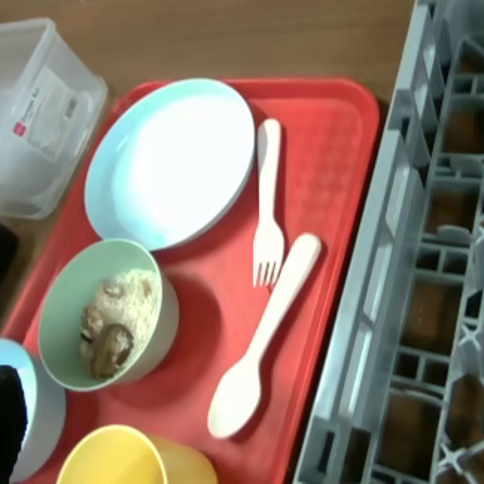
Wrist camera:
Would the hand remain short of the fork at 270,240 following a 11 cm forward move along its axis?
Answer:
Yes
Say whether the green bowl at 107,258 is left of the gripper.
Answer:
Yes
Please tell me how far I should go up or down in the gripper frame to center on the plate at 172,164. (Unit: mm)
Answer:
Down by 78 mm
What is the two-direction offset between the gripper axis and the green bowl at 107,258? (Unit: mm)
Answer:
Left by 125 mm / down by 131 mm
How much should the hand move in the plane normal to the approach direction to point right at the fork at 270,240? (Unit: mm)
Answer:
Right by 11 mm / down by 105 mm
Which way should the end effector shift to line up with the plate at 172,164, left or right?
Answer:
Left
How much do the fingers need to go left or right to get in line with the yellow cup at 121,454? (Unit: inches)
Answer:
Left by 3.4 in
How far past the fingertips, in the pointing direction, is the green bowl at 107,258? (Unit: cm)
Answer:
28.2 cm
